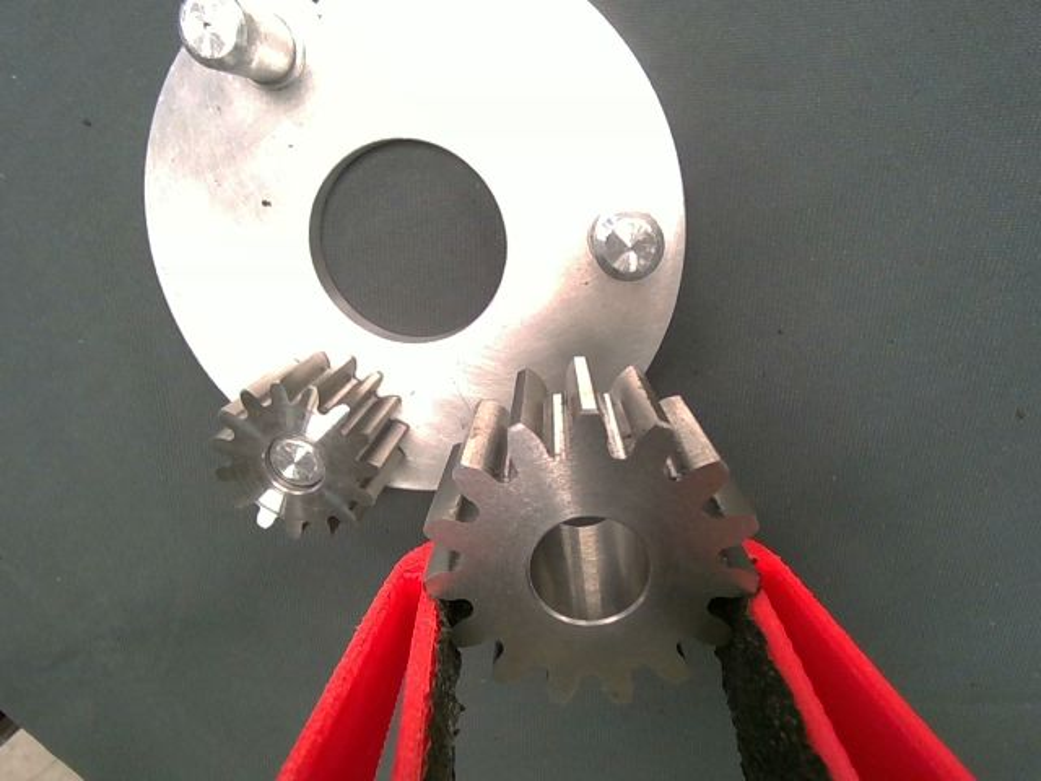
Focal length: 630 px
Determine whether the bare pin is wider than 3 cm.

no

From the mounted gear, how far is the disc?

9.3 cm

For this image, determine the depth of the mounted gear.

14.6 cm

